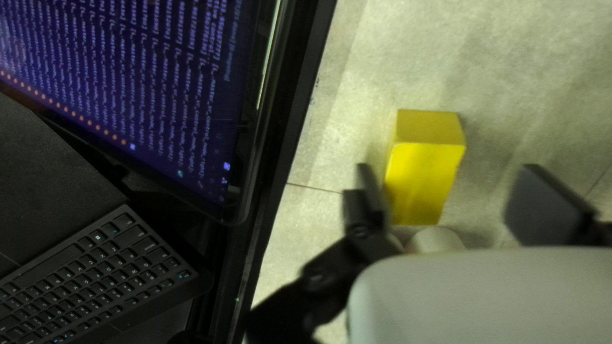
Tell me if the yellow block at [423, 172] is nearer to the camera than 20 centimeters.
Yes
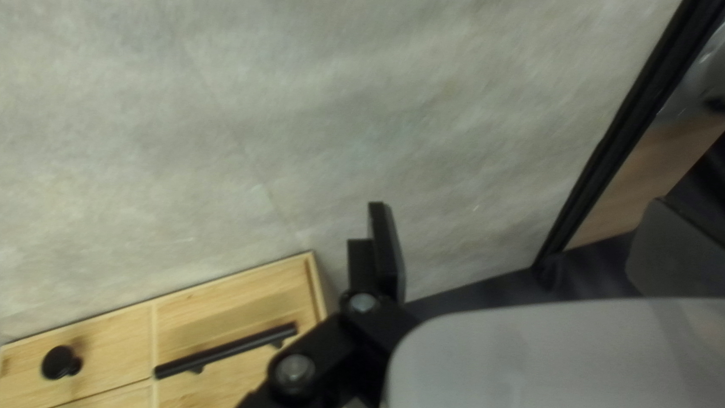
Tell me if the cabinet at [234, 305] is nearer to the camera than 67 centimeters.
Yes
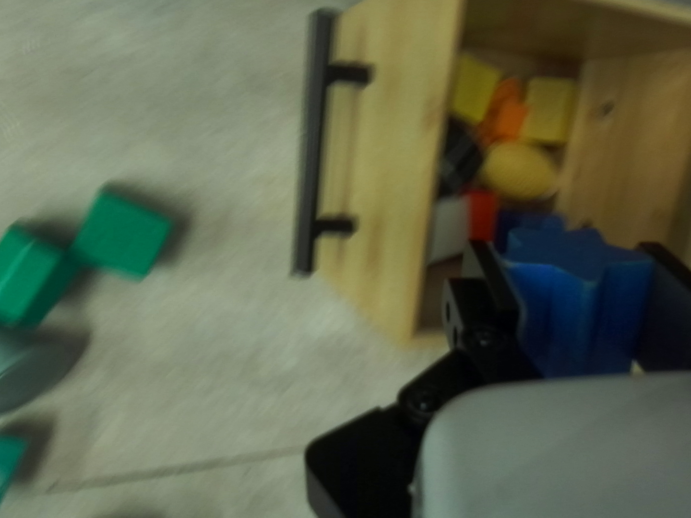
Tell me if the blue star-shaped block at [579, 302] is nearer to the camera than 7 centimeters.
No
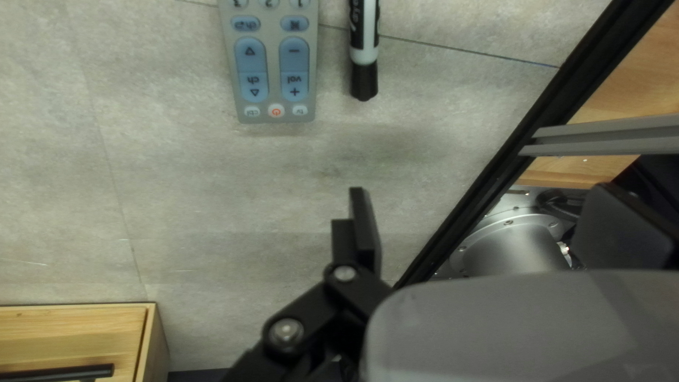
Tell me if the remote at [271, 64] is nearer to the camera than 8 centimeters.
No
